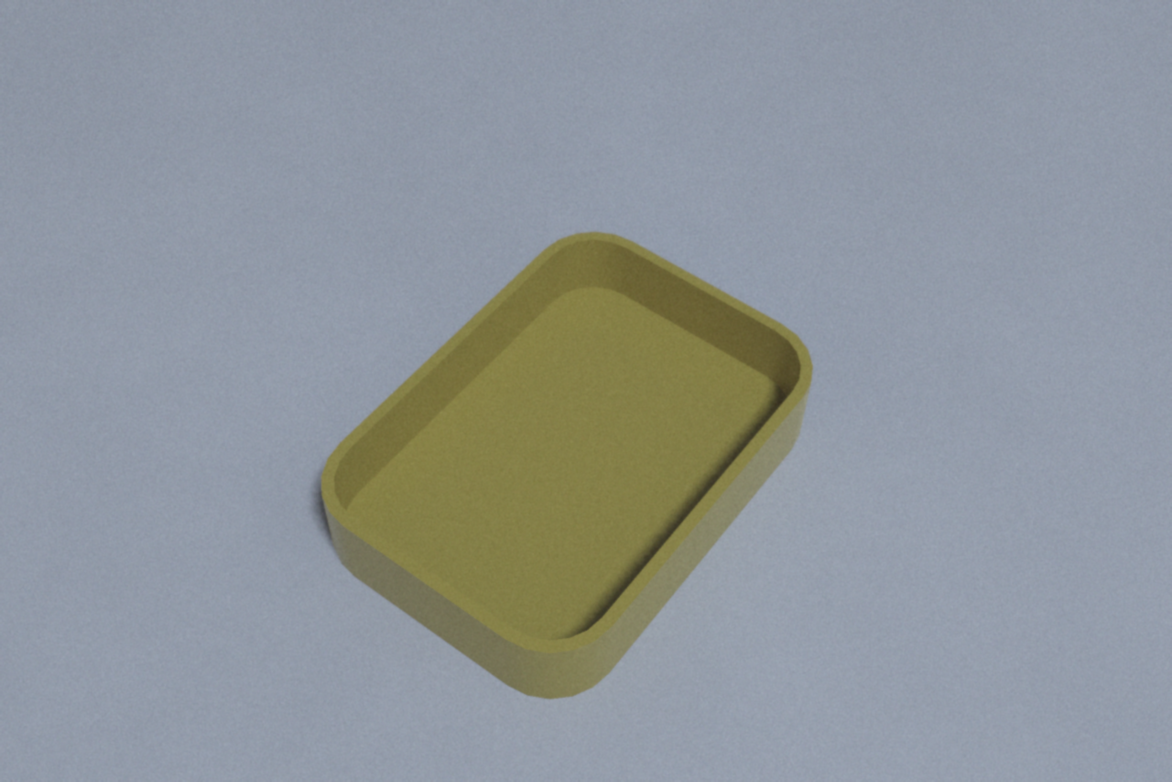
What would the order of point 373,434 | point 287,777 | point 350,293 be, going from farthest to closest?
point 350,293 > point 373,434 > point 287,777

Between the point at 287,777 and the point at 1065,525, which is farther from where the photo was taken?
the point at 1065,525

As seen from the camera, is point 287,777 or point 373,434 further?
point 373,434

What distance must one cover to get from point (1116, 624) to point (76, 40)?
0.286m

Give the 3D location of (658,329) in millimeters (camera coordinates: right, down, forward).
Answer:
(16, -13, 316)

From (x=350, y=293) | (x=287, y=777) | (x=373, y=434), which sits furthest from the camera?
(x=350, y=293)

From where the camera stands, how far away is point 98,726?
261mm

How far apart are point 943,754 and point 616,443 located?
8.7 centimetres

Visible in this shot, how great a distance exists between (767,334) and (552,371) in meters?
0.046

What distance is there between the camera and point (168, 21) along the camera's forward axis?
1.248 ft

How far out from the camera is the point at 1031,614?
0.278 m

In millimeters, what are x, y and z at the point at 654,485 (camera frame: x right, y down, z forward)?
(14, 19, 291)

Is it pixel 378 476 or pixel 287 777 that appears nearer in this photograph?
pixel 287 777

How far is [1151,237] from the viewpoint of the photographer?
1.112ft

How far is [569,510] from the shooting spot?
0.941 feet

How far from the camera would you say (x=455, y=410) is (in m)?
0.301

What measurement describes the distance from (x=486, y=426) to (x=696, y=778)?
0.084 meters

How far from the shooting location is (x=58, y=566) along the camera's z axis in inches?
11.06

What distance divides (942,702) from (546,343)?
11.0 centimetres

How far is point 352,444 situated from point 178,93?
0.134m

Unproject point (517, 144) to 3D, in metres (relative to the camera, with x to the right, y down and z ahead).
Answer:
(-0.017, -0.060, 0.354)

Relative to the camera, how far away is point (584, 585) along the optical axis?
0.277m

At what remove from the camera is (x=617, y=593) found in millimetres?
276
